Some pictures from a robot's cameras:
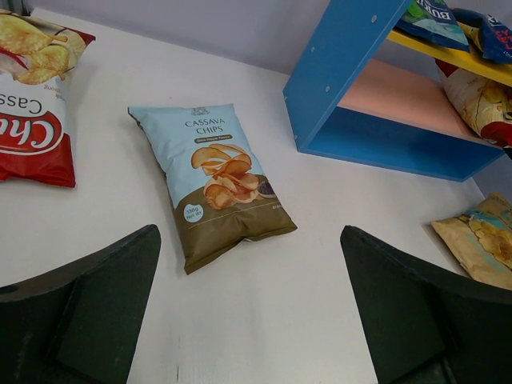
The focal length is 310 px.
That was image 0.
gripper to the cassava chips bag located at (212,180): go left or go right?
left

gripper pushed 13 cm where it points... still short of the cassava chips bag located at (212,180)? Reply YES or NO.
YES

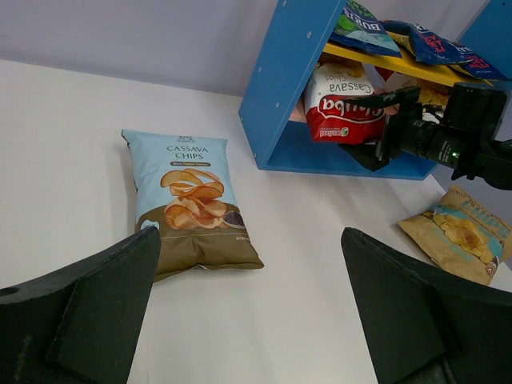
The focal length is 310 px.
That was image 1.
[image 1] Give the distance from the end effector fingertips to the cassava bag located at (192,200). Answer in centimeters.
31.0 cm

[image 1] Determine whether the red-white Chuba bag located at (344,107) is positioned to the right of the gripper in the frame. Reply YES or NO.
YES

